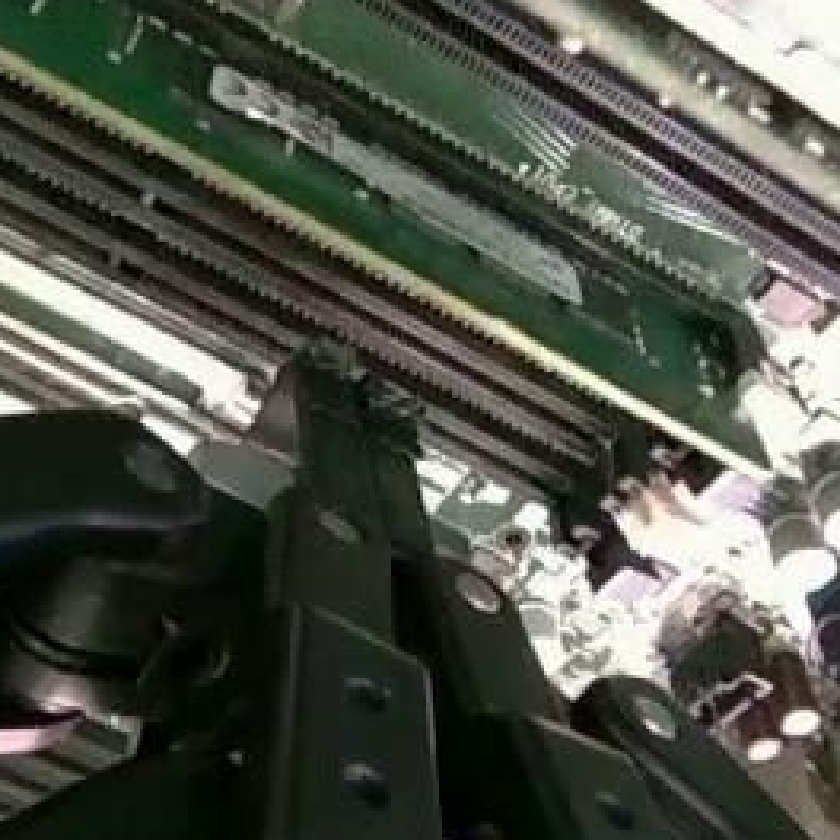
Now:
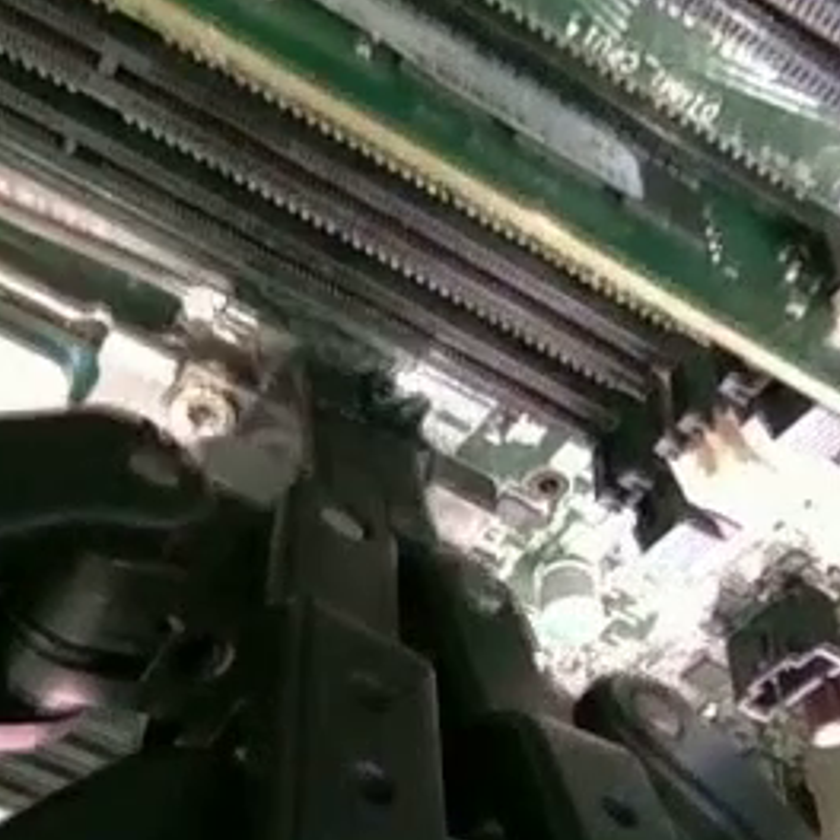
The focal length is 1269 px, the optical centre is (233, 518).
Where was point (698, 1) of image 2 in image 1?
[621, 150]
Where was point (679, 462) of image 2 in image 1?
[622, 517]
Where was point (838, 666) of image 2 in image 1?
[763, 689]
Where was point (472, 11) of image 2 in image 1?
[443, 156]
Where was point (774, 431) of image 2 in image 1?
[696, 489]
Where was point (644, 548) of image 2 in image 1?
[596, 592]
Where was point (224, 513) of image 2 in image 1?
on the gripper
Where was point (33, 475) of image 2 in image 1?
on the gripper
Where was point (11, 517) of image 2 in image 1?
on the gripper
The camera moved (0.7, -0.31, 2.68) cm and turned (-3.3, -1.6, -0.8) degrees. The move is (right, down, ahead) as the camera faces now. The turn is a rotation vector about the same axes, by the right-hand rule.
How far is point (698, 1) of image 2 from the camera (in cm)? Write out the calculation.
In image 1: (621, 150)
Lens distortion: small
Without the rotation = (621, 150) rotated by (3.3, 1.6, 0.8) degrees = (674, 71)
Parallax in y = 71 - 1 = 70 px
Pixels from centre = 71 - 518 = -447 px
Depth = (focal length * move down - pixels from centre * move ahead) / parallax = (1269 * (-0.31) - (-447) * 2.68) / 70 = (-393.39 - (-1197.96)) / 70 = 804.57 / 70 = 11.5 cm
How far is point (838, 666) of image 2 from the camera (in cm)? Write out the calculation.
In image 1: (763, 689)
Lens distortion: small
Without the rotation = (763, 689) rotated by (3.3, 1.6, 0.8) degrees = (800, 624)
Parallax in y = 624 - 666 = -42 px
Pixels from centre = 624 - 518 = 106 px
Depth = (focal length * move down - pixels from centre * move ahead) / parallax = (1269 * (-0.31) - 106 * 2.68) / (-42) = (-393.39 - 284.08) / (-42) = -677.47 / (-42) = 16.1 cm
